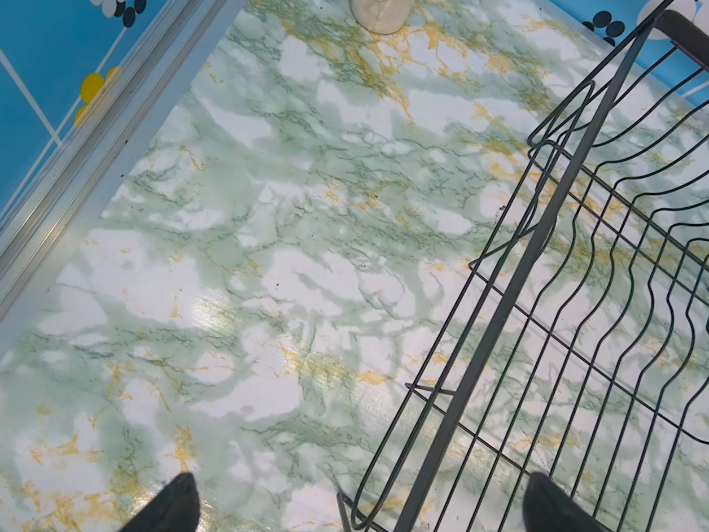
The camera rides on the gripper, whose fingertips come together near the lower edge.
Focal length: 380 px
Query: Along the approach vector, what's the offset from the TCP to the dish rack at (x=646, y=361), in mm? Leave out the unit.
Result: 257
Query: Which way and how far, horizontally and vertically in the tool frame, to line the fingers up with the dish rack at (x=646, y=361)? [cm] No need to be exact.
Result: right 31, down 17
